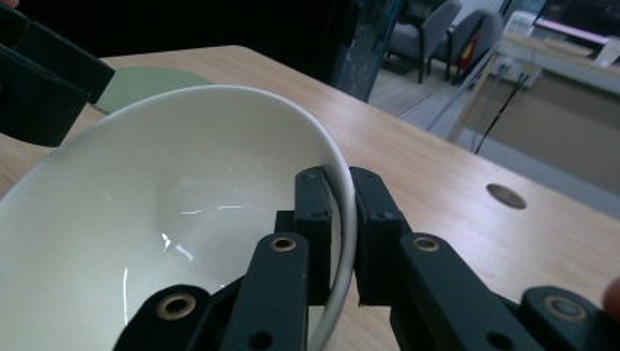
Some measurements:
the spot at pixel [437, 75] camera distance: 360 cm
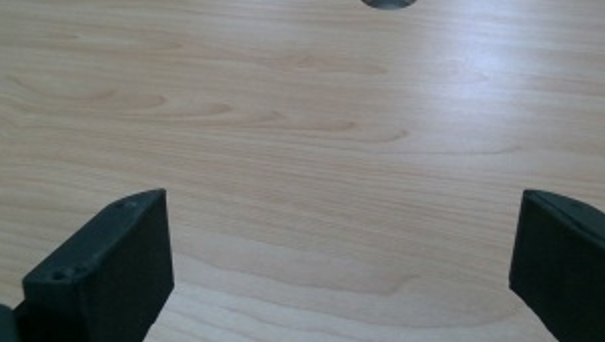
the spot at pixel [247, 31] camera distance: 36 cm
